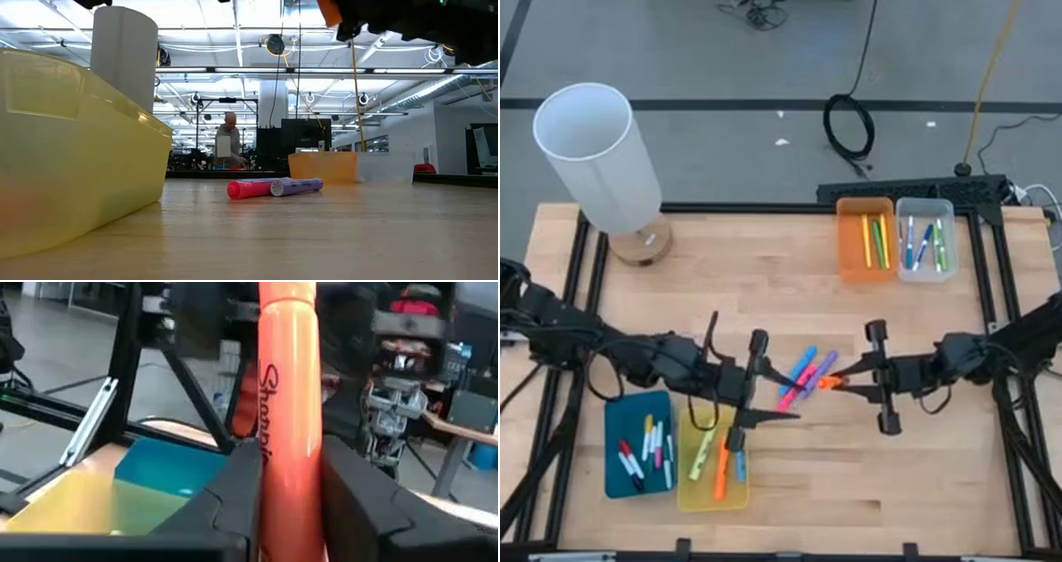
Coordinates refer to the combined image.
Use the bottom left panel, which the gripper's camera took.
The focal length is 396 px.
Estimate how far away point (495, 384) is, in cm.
212.0
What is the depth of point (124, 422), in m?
0.644
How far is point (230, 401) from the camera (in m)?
2.626
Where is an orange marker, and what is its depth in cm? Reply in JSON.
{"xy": [284, 347], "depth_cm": 10.0}
